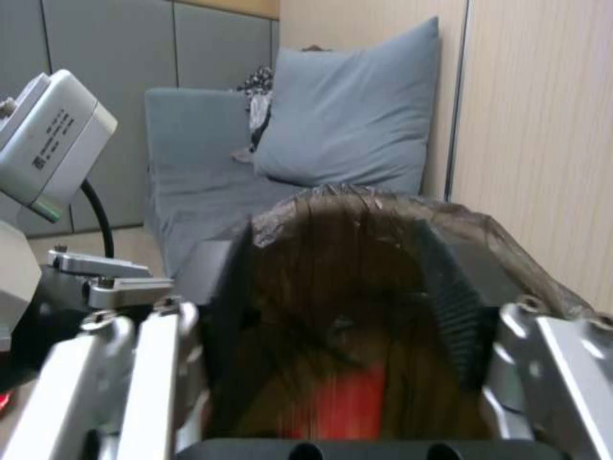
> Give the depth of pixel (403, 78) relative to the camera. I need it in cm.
92.4 cm
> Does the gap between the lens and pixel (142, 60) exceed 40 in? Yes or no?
yes
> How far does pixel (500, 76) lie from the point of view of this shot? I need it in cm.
78.7 cm
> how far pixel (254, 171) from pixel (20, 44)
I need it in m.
1.043 m
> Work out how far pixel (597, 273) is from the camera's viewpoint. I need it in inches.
26.0 in
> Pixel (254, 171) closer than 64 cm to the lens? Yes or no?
no
